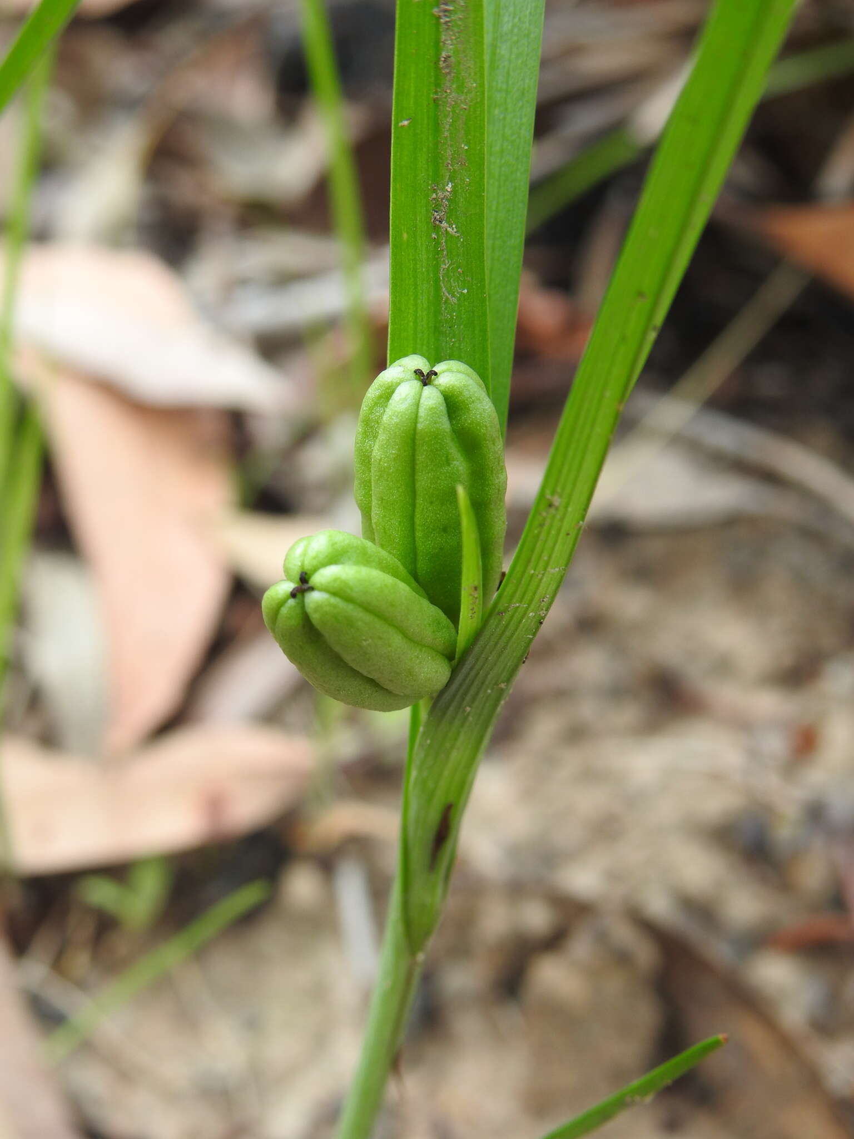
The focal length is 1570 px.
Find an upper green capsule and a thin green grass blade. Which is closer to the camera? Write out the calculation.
Upper green capsule: pixel (430, 469), depth ≈ 7.7 cm
Thin green grass blade: pixel (155, 967), depth ≈ 14.8 cm
Depths: 7.7 < 14.8
Closer to the camera: upper green capsule
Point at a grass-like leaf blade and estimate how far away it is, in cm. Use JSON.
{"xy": [468, 574], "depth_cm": 7.7}
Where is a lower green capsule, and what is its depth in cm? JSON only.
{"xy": [359, 623], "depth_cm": 7.5}
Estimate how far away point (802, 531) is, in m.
0.183
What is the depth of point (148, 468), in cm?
19.0
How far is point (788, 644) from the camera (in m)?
0.170
